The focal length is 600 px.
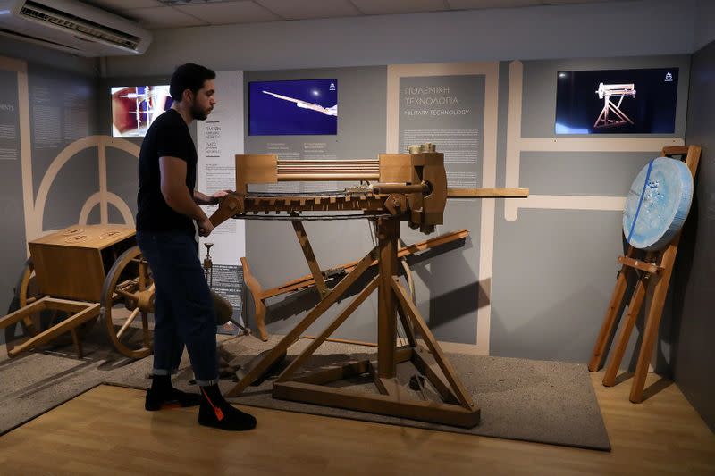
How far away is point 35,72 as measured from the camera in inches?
184

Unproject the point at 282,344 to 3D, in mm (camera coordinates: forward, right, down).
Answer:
(3584, -446, 635)

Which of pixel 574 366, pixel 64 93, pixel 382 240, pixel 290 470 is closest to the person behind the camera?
pixel 290 470

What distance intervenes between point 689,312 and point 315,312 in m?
2.31

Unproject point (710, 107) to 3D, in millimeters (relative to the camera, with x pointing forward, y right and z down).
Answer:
(3512, 2063, -764)

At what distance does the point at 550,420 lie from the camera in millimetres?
3303

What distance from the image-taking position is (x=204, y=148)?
4988mm

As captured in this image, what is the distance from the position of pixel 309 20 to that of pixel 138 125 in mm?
1759

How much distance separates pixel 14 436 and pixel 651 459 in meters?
3.19

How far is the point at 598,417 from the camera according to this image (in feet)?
11.0

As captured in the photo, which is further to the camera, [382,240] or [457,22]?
[457,22]

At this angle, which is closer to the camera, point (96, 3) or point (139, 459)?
point (139, 459)

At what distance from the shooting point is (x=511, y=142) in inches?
169

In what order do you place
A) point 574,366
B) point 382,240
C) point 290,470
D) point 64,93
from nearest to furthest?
point 290,470, point 382,240, point 574,366, point 64,93

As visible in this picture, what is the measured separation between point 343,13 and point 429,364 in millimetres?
2675

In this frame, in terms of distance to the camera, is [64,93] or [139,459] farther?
[64,93]

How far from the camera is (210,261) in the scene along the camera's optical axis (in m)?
4.72

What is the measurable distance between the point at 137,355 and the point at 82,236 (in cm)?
96

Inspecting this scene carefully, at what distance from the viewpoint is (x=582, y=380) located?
394 cm

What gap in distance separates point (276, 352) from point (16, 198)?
8.28ft

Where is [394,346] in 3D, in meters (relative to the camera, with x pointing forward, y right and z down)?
(3.59, 0.22, 0.65)

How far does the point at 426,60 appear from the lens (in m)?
4.49

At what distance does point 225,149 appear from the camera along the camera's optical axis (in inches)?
194
